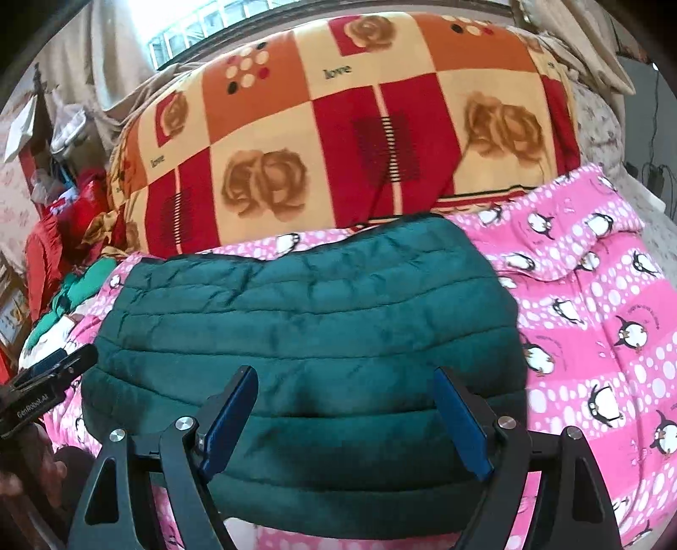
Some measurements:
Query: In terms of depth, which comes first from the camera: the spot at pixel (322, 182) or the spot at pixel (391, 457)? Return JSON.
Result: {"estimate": "spot at pixel (391, 457)"}
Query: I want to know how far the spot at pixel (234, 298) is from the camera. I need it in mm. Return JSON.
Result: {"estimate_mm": 223}
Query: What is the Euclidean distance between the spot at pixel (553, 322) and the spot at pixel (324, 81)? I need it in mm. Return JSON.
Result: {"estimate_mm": 563}
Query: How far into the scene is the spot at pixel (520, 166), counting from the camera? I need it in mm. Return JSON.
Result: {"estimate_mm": 365}
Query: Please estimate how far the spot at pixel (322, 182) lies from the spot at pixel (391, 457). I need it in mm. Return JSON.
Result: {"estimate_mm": 455}
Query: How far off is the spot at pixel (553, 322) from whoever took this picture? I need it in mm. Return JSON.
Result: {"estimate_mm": 241}
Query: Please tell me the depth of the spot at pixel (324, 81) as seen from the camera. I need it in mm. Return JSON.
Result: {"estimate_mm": 383}
